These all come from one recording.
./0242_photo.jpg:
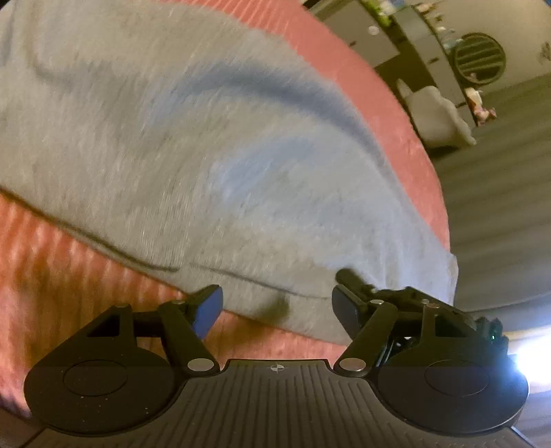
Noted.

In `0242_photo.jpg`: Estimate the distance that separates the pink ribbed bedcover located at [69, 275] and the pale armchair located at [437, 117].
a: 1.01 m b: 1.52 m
b
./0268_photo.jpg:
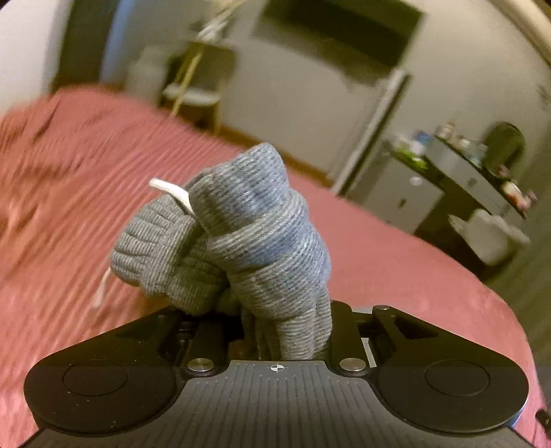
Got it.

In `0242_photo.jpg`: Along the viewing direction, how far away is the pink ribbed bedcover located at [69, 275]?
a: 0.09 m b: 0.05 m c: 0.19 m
a
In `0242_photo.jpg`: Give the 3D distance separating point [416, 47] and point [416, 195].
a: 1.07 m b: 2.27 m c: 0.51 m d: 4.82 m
a
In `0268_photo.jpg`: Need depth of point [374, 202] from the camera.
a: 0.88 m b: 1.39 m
b
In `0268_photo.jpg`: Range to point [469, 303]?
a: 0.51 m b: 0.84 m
a
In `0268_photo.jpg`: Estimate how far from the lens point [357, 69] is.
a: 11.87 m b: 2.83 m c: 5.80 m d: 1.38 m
d
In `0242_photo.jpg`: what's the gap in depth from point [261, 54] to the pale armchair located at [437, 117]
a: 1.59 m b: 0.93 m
b
